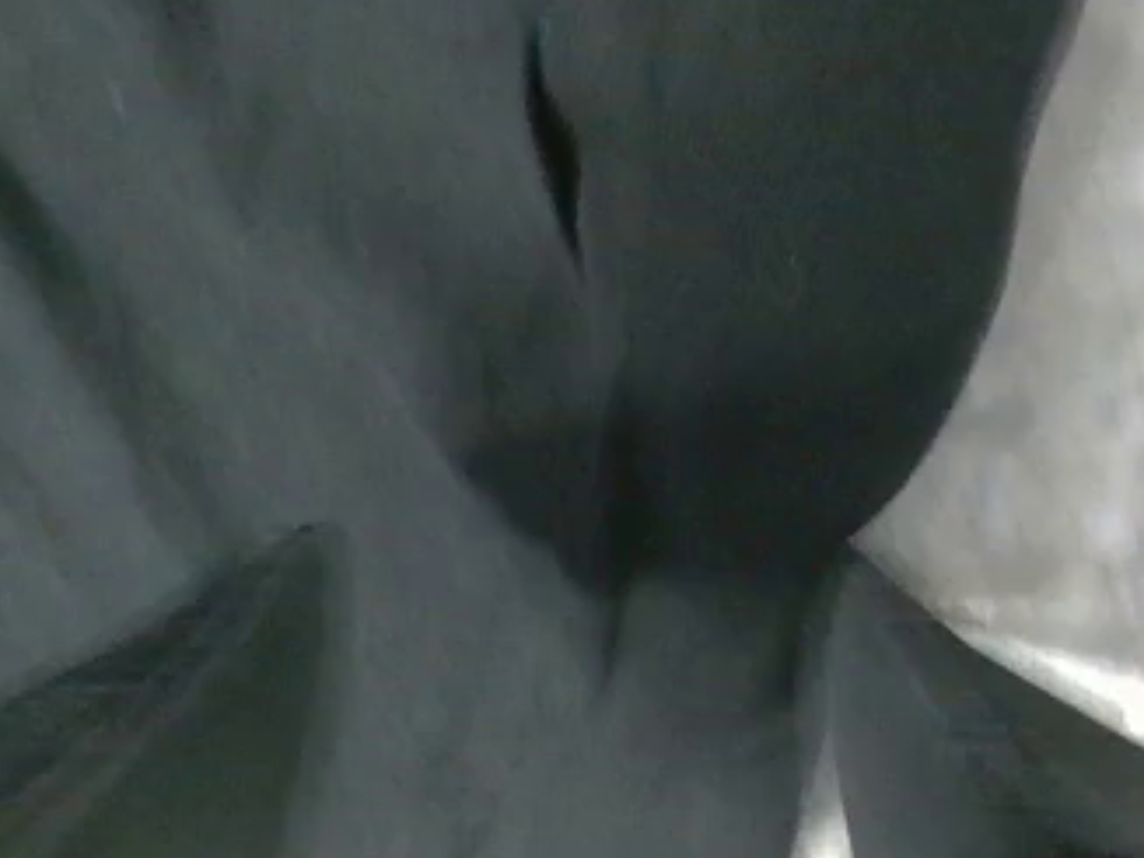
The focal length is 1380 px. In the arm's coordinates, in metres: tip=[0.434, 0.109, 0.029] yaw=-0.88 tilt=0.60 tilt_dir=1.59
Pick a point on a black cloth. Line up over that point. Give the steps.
Black cloth: at (148, 64)
Spot straight below the gripper: (601, 523)
Error right in the picture ≈ -0.058 m
Error up in the picture ≈ 0.045 m
Picture right, in the arm's axes = (cos(yaw), sin(yaw)) = (cos(-0.88), sin(-0.88)) = (0.637, -0.771)
Picture up, in the arm's axes = (-sin(yaw), cos(yaw)) = (0.771, 0.637)
Move = error right × picture right + error up × picture up = -0.058 × (0.637, -0.771) + 0.045 × (0.771, 0.637) = (-0.002, 0.073) m
Target = tip + move = (0.434, 0.109) + (-0.002, 0.073) = (0.432, 0.182) m
Distance to move = √((-0.002)² + 0.073²) = 0.073 m
Already lined up (within 0.02 m)? 0.073 ≥ 0.02, so no
